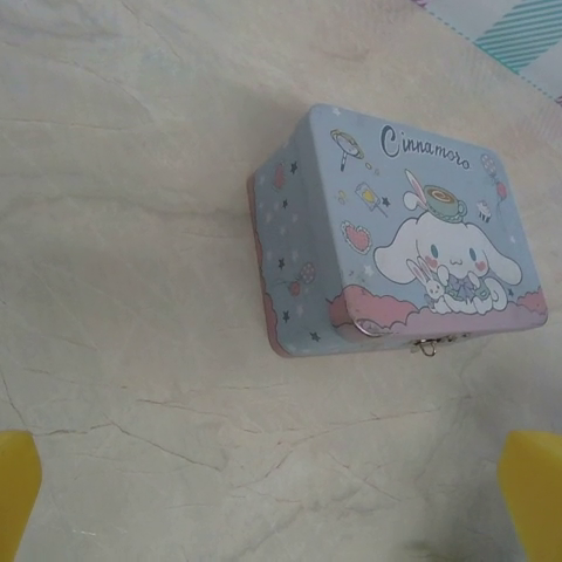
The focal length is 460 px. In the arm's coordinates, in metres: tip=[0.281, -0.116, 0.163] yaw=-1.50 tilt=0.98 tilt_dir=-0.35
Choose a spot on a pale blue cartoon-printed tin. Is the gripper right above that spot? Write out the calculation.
Pale blue cartoon-printed tin: pixel (392, 246)
Spot straight below the gripper: (99, 470)
Gap right in the image ≈ 0.116 m
Gap up in the image ≈ 0.107 m
Image right, in the arm's axes = (cos(yaw), sin(yaw)) = (cos(-1.50), sin(-1.50)) = (0.071, -0.997)
Image up, in the arm's axes = (-sin(yaw), cos(yaw)) = (0.997, 0.071)
Move = gap right * image right + gap up * image up = 0.116 * (0.071, -0.997) + 0.107 * (0.997, 0.071) = (0.115, -0.108) m
Target = tip + move = (0.281, -0.116) + (0.115, -0.108) = (0.396, -0.224) m
Length of the move = sqrt(0.115^2 + (-0.108)^2) = 0.158 m
Lined up (within 0.02 m)? 0.158 >= 0.02, so no
